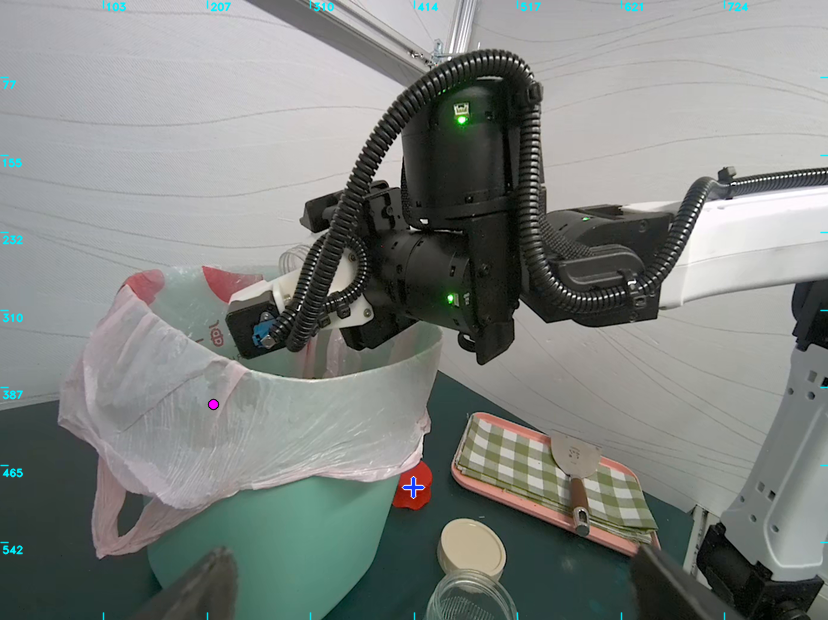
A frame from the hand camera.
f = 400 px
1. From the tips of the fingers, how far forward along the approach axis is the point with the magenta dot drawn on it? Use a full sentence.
Only counting the approach direction, the point with the magenta dot drawn on it is forward of the fingertip plane by 12.7 cm.
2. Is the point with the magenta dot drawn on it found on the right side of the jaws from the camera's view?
No
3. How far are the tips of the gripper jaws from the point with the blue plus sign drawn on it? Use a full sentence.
The point with the blue plus sign drawn on it lies roughly 43.1 cm from the fingertips.
